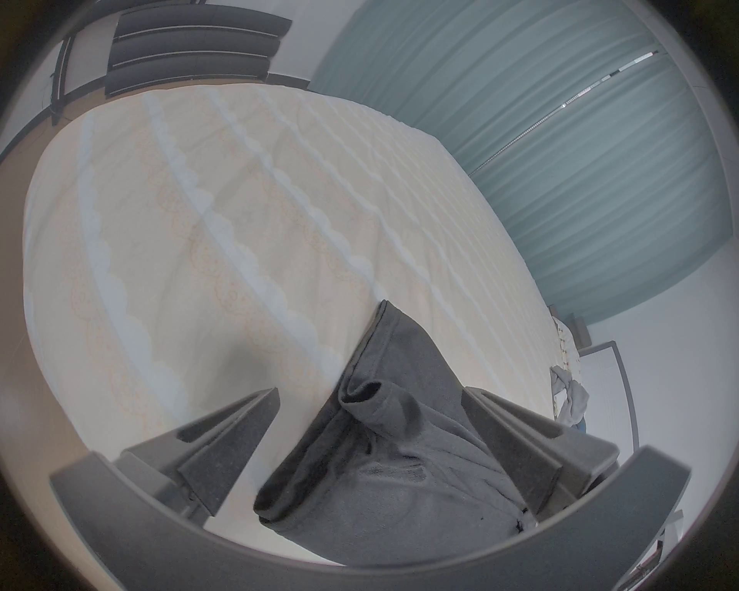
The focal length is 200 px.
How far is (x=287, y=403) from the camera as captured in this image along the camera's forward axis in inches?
3.91

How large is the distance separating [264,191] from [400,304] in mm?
157

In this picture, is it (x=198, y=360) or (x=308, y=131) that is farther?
(x=308, y=131)

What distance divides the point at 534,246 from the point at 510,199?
39.9 centimetres

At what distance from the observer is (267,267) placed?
123mm

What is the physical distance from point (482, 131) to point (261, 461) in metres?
1.701

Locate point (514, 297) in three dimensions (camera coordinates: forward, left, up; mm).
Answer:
(499, -423, -7)

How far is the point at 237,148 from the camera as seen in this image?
0.140 m

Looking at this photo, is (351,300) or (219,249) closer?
(219,249)

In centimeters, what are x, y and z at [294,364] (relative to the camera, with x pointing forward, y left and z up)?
(11.1, 4.4, -4.2)

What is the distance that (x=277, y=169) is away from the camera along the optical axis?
161 millimetres

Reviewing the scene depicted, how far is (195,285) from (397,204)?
25.8 centimetres

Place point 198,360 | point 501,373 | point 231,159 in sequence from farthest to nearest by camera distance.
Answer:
point 501,373, point 231,159, point 198,360

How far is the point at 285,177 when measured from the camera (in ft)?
0.534

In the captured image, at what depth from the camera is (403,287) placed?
0.662 ft

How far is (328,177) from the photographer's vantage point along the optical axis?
0.202 m

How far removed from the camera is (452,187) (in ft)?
1.797

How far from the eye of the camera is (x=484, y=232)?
56.5cm

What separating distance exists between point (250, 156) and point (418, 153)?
0.523 m

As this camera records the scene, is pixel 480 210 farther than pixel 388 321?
Yes

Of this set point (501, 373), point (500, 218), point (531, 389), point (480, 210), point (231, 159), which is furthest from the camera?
point (500, 218)

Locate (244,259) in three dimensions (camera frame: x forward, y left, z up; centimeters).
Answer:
(11.5, 8.0, 2.3)

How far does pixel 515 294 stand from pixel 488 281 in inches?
9.38
